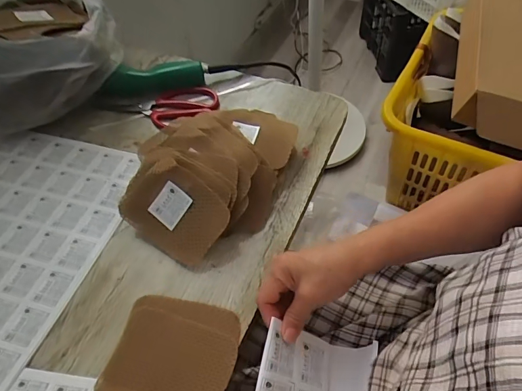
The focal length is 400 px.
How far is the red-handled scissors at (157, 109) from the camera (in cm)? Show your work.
Edges: (101, 107), (211, 88)
Actual span across the view ~ 17.1 cm
Span in pixels = sqrt((211 - 101)**2 + (107 - 88)**2) = 112 px
Distance = focal length * actual span / span in pixels = 400 * 17.1 / 112 = 61.1 cm
